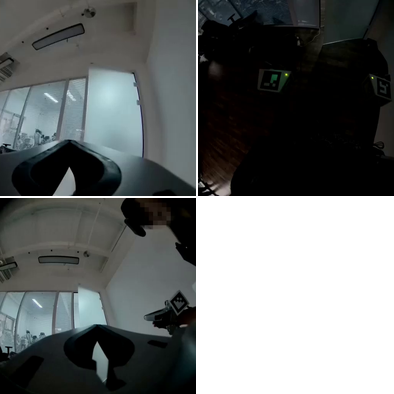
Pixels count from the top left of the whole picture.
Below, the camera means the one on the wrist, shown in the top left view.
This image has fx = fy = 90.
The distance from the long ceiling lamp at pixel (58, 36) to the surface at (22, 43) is six feet.
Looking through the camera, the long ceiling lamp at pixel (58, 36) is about five feet away.
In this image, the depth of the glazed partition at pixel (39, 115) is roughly five feet.
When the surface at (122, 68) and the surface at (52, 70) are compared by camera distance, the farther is the surface at (52, 70).
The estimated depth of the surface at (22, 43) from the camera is seven feet.
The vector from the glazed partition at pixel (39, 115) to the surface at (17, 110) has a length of three feet.
